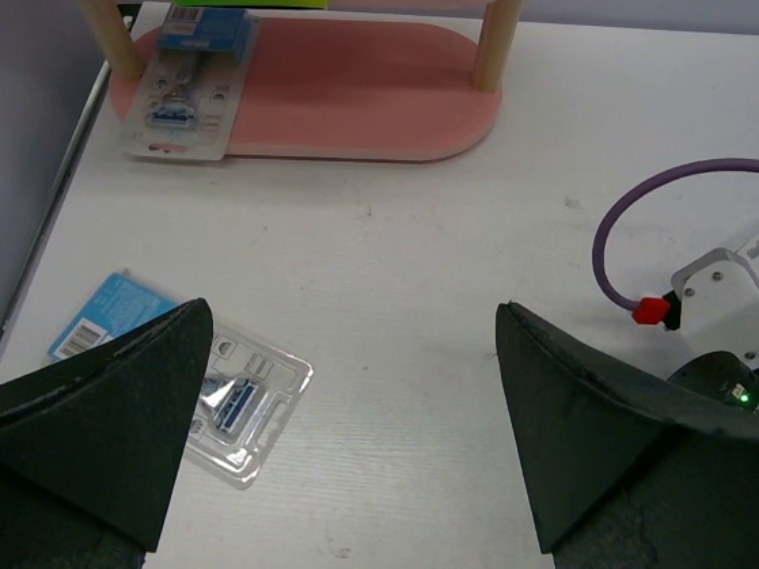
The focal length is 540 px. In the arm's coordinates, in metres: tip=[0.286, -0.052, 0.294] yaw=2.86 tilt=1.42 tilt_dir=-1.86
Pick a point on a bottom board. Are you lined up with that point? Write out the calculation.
Bottom board: pixel (349, 87)
Spot straight below the gripper: (357, 467)
Gap right in the picture ~ -0.016 m
Gap up in the picture ~ 0.348 m
Picture right, in the arm's axes = (cos(yaw), sin(yaw)) = (cos(2.86), sin(2.86)) = (-0.961, 0.278)
Picture up, in the arm's axes = (-sin(yaw), cos(yaw)) = (-0.278, -0.961)
Move = gap right * picture right + gap up * picture up = -0.016 * (-0.961, 0.278) + 0.348 * (-0.278, -0.961) = (-0.081, -0.339) m
New position = tip + move = (0.286, -0.052) + (-0.081, -0.339) = (0.205, -0.391) m
Distance to move = sqrt((-0.081)**2 + (-0.339)**2) = 0.349 m
Lined up (within 0.02 m)? 0.349 >= 0.02, so no
